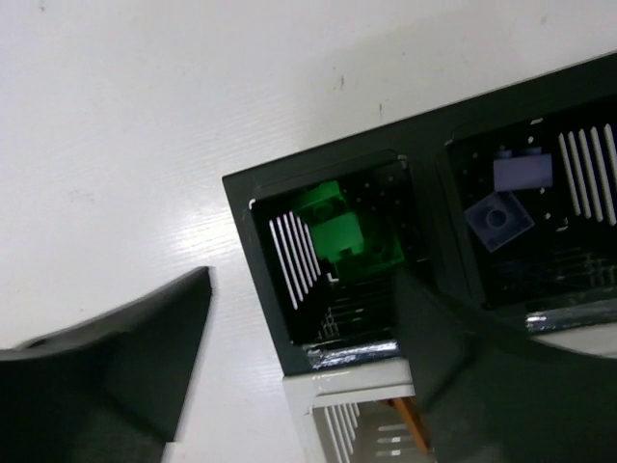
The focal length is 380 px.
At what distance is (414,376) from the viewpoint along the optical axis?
0.119 meters

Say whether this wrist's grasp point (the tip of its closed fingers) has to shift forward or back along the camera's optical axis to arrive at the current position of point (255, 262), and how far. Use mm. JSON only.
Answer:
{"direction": "forward", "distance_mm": 36}

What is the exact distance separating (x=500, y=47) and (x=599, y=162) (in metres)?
0.121

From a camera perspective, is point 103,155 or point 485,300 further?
point 103,155

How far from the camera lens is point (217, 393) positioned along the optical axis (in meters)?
0.355

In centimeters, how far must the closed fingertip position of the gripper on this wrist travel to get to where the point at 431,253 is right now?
5.9

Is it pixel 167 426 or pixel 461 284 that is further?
pixel 461 284

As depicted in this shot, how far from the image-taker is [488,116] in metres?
0.153

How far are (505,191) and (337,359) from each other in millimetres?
144

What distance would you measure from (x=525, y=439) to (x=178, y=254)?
32.2 centimetres

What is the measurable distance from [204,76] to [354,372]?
0.842 feet

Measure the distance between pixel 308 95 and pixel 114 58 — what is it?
0.582 feet

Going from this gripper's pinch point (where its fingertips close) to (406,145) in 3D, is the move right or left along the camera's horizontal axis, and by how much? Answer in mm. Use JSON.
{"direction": "right", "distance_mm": 44}

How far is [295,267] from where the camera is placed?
0.723ft

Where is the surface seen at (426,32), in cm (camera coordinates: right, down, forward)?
(7.9, -14.1, 27.0)

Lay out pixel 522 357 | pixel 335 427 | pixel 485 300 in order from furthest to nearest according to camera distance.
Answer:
pixel 335 427
pixel 485 300
pixel 522 357

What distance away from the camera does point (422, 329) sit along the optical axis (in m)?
0.109

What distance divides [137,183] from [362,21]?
0.763 feet

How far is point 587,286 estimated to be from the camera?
0.521ft

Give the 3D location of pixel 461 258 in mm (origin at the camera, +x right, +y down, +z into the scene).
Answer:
(63, 13, 164)

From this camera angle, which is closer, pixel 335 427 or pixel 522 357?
pixel 522 357

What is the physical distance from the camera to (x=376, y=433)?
27.1 cm

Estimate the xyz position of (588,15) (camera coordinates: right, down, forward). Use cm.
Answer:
(18.0, -14.1, 24.8)

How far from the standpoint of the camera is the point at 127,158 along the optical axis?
0.336 meters

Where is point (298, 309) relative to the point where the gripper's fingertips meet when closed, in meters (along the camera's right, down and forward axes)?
(-0.004, 0.025, 0.057)

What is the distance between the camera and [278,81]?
0.298m

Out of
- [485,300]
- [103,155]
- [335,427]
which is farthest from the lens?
[103,155]
